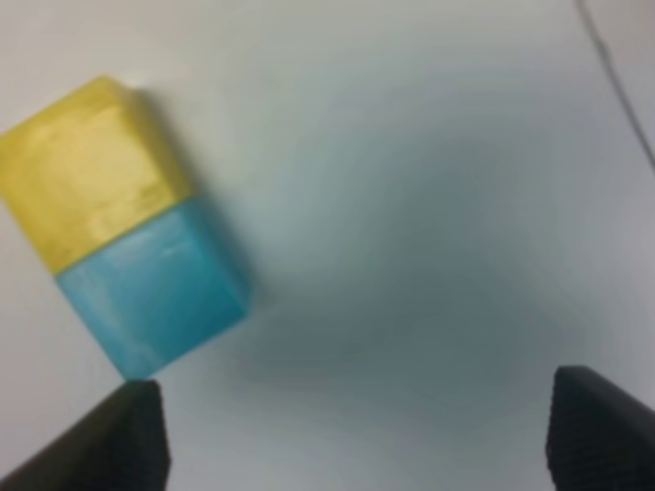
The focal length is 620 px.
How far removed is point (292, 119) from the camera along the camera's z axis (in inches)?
8.37

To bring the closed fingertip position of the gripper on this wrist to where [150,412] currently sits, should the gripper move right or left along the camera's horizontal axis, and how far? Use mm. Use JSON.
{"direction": "left", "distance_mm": 34}

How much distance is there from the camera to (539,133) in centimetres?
22.3

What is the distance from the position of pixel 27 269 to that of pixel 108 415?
0.422 ft

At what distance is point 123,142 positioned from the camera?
17.4 centimetres

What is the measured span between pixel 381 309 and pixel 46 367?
11.7 centimetres

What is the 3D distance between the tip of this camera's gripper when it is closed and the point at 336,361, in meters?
0.106

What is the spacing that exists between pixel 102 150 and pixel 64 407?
97 mm

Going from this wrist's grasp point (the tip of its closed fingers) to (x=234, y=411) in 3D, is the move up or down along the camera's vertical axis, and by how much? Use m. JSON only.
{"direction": "down", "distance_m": 0.029}

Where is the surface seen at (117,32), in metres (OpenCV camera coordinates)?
(-0.068, -0.069, 0.201)

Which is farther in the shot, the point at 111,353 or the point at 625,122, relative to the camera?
the point at 625,122

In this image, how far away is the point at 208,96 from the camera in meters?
0.208

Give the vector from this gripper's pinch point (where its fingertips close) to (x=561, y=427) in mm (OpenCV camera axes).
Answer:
(39, 3, -7)

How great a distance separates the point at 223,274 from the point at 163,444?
7.1cm

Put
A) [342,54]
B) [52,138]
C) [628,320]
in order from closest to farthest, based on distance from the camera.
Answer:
1. [52,138]
2. [342,54]
3. [628,320]

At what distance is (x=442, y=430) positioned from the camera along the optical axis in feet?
0.770

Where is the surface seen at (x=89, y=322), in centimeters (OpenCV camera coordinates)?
(-7.0, 2.2, 18.2)

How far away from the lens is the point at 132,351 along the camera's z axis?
184 mm

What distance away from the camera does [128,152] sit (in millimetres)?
174

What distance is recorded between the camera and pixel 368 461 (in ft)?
0.763

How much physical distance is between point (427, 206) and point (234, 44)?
85 mm

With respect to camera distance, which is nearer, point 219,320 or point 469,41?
point 219,320

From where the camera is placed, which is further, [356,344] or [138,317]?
[356,344]

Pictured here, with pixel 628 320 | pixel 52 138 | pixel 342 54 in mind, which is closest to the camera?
pixel 52 138

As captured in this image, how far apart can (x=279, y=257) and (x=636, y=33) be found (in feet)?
0.485

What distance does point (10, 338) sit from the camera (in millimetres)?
212

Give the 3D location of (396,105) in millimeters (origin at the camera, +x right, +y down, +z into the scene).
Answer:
(23, -49, 216)
